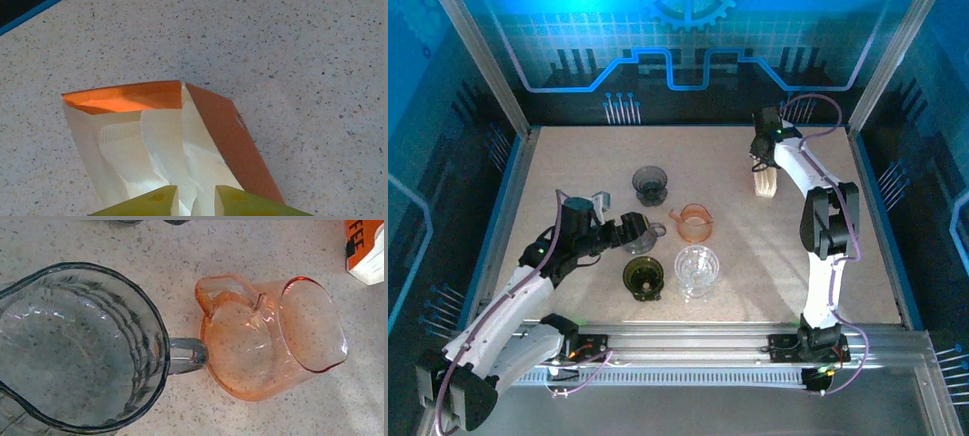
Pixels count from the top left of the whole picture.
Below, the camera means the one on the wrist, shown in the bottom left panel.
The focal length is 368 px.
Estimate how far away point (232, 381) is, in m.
0.312
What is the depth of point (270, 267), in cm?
38.9
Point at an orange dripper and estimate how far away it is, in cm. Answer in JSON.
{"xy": [264, 339], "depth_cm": 26.7}
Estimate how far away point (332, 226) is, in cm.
48.2
